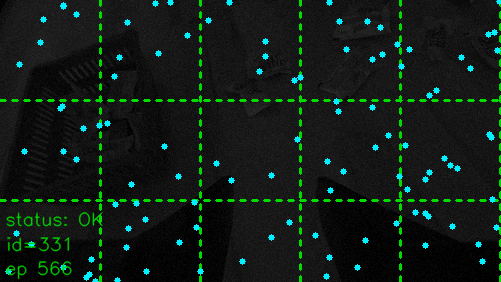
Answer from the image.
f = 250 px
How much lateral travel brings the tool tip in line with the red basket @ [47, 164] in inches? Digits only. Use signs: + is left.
7.3

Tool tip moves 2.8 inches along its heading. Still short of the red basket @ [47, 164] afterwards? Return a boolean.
True

